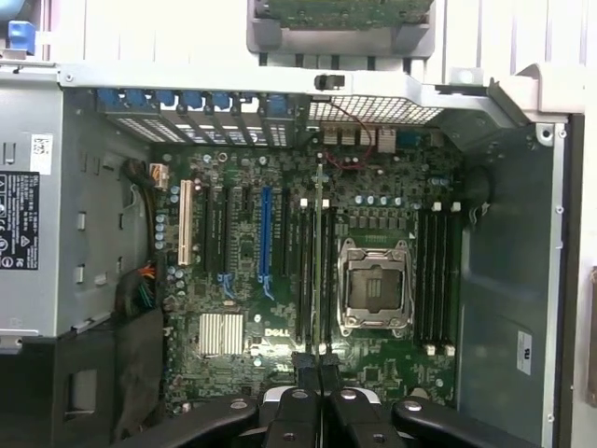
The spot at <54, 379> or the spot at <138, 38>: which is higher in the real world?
the spot at <54, 379>
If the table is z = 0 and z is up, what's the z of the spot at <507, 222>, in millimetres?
85 millimetres
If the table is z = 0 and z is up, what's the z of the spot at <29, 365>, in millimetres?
143 millimetres
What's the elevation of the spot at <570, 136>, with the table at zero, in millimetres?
157 millimetres
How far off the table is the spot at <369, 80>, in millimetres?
160 millimetres
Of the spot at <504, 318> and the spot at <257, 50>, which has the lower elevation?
the spot at <257, 50>
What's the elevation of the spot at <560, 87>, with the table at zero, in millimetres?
160 millimetres
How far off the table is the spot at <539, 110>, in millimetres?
157 millimetres
